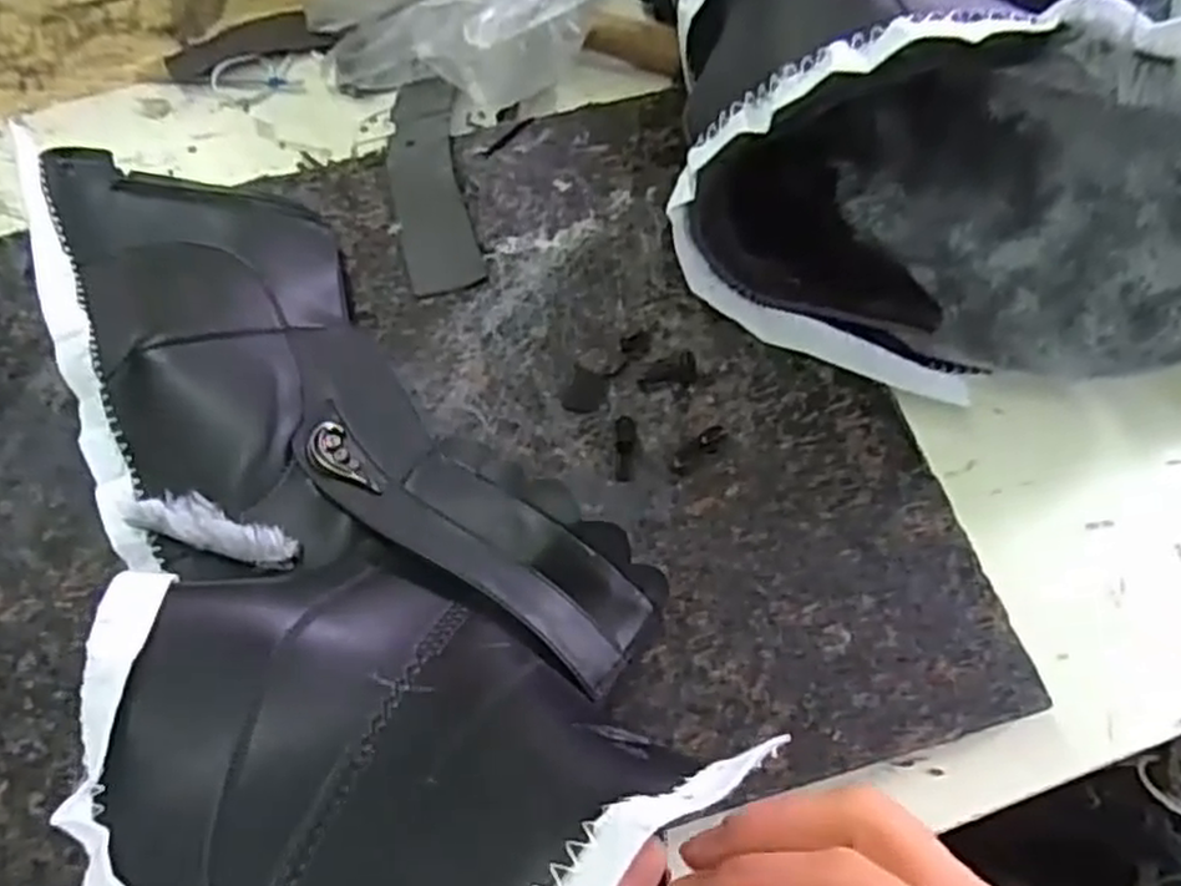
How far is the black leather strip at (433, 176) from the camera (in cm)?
42.5
